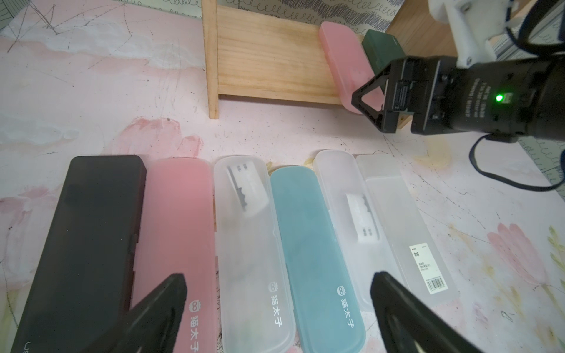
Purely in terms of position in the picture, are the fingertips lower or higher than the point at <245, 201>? Lower
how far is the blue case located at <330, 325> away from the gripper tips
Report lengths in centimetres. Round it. 17
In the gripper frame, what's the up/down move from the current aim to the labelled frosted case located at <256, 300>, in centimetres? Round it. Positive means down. +12
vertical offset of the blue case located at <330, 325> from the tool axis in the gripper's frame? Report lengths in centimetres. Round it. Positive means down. +15
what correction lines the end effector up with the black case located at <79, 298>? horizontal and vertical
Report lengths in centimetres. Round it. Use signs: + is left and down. (+18, +9)
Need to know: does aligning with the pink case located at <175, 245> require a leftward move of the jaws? Yes
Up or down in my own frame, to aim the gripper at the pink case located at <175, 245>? down
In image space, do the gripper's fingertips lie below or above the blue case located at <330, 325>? Above
